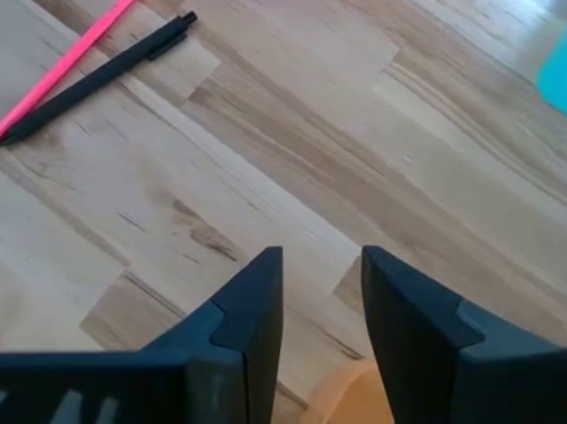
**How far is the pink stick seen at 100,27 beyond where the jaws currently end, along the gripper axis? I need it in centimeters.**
about 20 cm

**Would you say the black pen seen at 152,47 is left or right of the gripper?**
left

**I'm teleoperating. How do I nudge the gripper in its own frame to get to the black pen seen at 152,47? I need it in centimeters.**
left: 10 cm, then up: 5 cm, then forward: 19 cm

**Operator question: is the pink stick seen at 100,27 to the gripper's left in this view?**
yep

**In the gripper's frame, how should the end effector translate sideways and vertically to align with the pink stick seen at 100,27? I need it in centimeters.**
left: 14 cm, then up: 6 cm

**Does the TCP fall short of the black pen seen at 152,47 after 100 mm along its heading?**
yep

